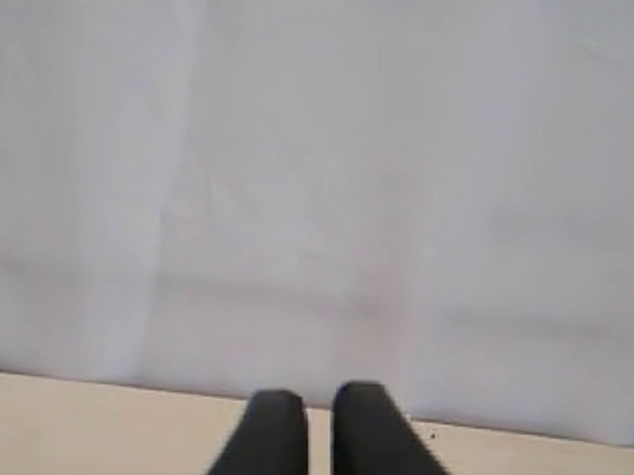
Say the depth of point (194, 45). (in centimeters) 80.6
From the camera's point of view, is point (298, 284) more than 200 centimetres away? no
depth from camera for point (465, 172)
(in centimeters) 84.1
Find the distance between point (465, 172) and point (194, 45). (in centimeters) 25.0
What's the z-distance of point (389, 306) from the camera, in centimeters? 88.9
